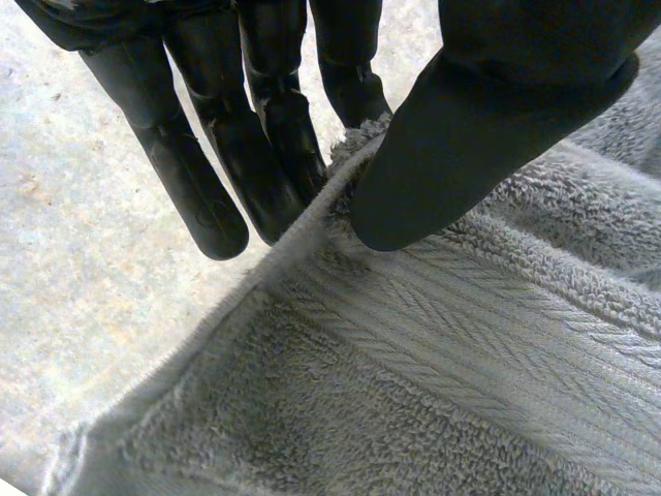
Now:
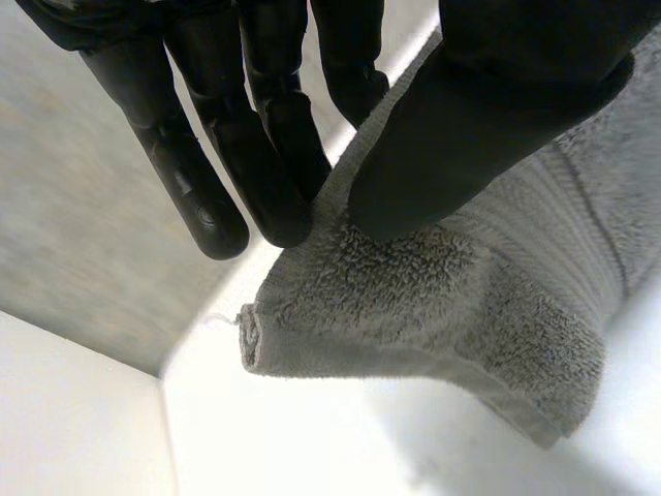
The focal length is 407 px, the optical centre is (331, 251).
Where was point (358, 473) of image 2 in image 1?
out of view
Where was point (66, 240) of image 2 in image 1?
[0, 332]
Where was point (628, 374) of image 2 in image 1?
out of view
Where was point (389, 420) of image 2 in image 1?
out of view
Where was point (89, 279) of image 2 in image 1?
[11, 380]
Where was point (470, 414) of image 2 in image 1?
out of view
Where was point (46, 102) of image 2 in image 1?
[28, 192]
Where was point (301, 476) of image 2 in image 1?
out of view
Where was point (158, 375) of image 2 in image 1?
out of view
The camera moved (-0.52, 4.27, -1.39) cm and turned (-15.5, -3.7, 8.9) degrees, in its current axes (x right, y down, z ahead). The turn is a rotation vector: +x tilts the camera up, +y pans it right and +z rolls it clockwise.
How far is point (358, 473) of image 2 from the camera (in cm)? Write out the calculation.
Same point in image 1: out of view, so can't triangulate
Depth ≈ 37.3 cm
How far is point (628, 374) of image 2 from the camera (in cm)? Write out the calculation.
Same point in image 1: out of view, so can't triangulate
Depth ≈ 27.2 cm
